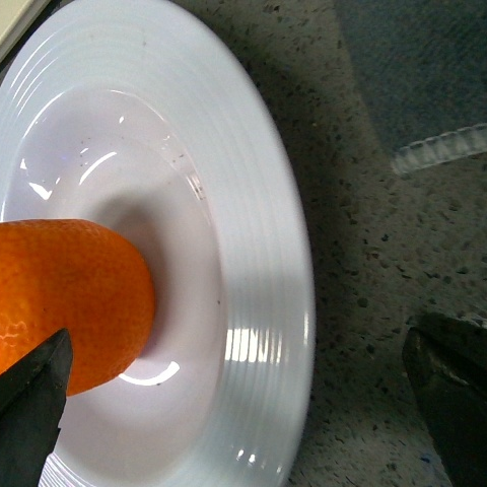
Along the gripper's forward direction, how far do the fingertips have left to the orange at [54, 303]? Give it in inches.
about 1.0 in
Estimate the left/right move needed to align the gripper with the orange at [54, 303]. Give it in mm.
52 mm left
